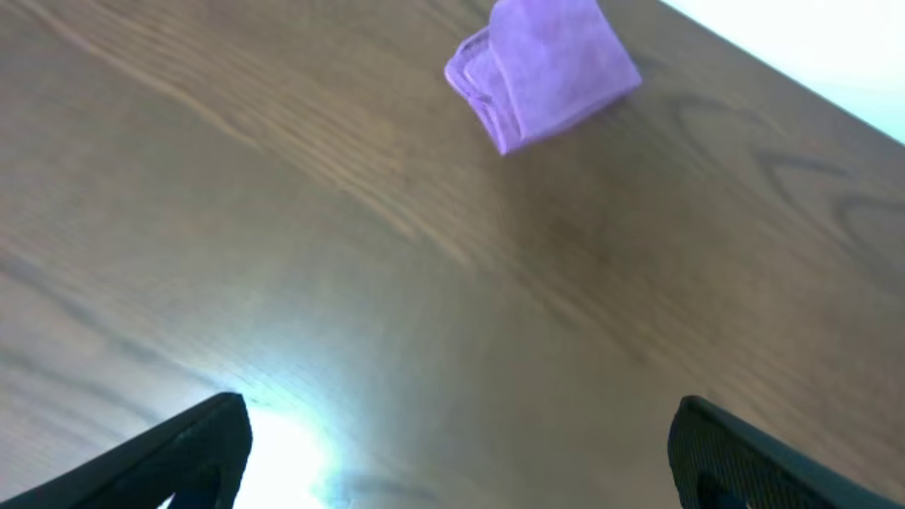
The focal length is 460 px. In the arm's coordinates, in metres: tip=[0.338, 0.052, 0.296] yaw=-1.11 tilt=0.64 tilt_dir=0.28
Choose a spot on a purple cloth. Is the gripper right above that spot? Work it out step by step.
Purple cloth: pixel (542, 68)
Going straight down, the gripper lands at: (405, 356)
Gap right in the picture ≈ 0.112 m
Gap up in the picture ≈ 0.254 m
Picture right, in the arm's axes = (cos(yaw), sin(yaw)) = (cos(-1.11), sin(-1.11)) = (0.445, -0.896)
Picture up, in the arm's axes = (-sin(yaw), cos(yaw)) = (0.896, 0.445)
Move = gap right × picture right + gap up × picture up = 0.112 × (0.445, -0.896) + 0.254 × (0.896, 0.445) = (0.277, 0.013) m
New position = tip + move = (0.338, 0.052) + (0.277, 0.013) = (0.615, 0.065) m
Distance to move = √(0.277² + 0.013²) = 0.277 m
Lined up (within 0.02 m)? 0.277 ≥ 0.02, so no
